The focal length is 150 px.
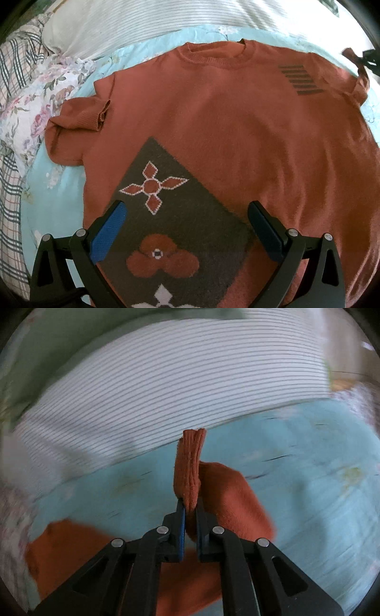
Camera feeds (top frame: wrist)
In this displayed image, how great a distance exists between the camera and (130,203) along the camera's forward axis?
14.2cm

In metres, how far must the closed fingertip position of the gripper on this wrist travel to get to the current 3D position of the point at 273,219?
0.077

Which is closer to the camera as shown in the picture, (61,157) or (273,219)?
(273,219)

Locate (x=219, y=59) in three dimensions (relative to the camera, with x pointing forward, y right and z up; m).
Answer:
(0.221, 0.061, 0.184)

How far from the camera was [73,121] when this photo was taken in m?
0.215

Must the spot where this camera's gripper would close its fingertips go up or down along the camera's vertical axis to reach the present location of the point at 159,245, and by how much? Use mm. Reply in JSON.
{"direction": "down", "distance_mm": 45}

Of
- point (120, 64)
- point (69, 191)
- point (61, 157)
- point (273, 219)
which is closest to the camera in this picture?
point (273, 219)

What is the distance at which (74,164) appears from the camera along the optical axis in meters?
0.200

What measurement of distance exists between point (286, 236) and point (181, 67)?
0.281m

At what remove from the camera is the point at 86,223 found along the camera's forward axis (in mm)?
133

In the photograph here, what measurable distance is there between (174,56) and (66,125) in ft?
0.874

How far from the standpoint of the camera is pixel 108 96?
0.748ft

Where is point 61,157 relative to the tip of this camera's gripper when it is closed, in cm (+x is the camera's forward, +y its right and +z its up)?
(7.6, -24.1, 3.8)

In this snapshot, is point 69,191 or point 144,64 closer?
point 69,191

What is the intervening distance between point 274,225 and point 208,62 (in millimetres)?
267

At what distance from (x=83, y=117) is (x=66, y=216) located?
16.9 cm

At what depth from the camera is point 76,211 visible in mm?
159

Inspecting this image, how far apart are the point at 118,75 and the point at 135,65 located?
0.163ft

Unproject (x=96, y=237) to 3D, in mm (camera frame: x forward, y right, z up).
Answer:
(63, -51, -44)

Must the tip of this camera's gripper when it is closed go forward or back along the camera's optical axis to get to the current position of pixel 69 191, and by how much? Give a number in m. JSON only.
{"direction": "forward", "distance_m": 0.048}

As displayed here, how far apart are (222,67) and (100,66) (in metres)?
0.396

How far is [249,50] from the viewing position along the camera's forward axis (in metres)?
0.222

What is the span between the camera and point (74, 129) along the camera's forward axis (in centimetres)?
22.1

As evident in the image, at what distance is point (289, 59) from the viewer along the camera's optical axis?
0.195 metres

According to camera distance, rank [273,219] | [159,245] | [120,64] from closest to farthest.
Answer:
[273,219]
[159,245]
[120,64]

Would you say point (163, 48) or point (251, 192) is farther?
point (163, 48)

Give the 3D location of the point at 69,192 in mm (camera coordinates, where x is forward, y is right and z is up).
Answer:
(176, -190, -54)
